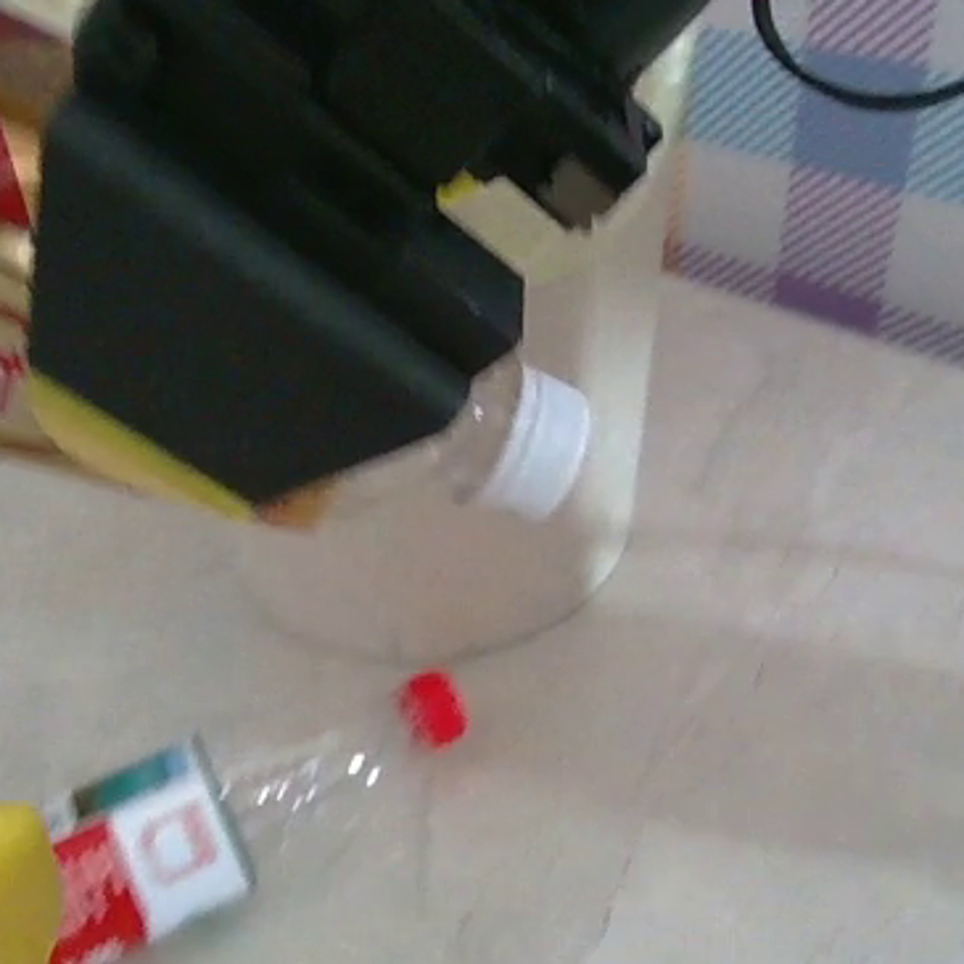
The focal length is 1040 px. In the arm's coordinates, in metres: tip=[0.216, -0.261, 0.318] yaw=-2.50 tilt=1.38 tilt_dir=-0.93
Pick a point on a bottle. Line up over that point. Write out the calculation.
Bottle: at (165, 843)
Going straight down, the gripper lands: below the image
Gap right in the image ≈ -0.146 m
Gap up in the image ≈ 0.159 m
Image right, in the arm's axes = (cos(yaw), sin(yaw)) = (cos(-2.50), sin(-2.50)) = (-0.801, -0.598)
Image up, in the arm's axes = (-sin(yaw), cos(yaw)) = (0.598, -0.801)
Move = gap right · image right + gap up · image up = -0.146 · (-0.801, -0.598) + 0.159 · (0.598, -0.801) = (0.212, -0.040) m
New position = tip + move = (0.216, -0.261) + (0.212, -0.040) = (0.428, -0.301) m
Length of the move = √(0.212² + (-0.040)²) = 0.216 m
Lined up before the move (within 0.02 m)? 0.216 ≥ 0.02, so no
